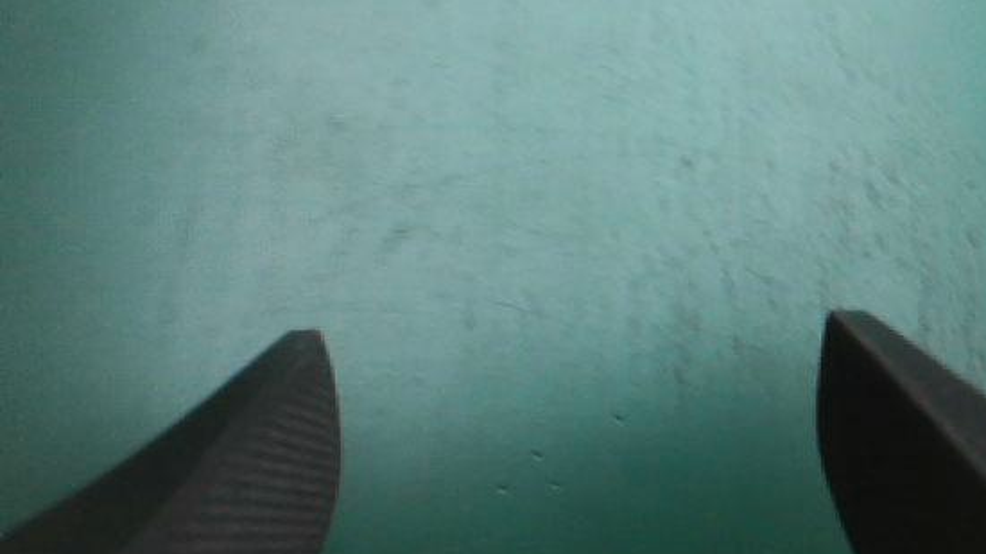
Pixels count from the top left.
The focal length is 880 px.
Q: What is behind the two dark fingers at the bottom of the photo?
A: A teal-green surface is behind the two dark fingers.
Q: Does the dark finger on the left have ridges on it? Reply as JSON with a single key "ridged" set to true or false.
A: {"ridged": true}
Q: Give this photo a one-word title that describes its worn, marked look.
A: Scuffed
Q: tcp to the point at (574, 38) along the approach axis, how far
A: approximately 22.2 cm
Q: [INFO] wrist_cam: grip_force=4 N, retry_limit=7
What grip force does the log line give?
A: 4 N
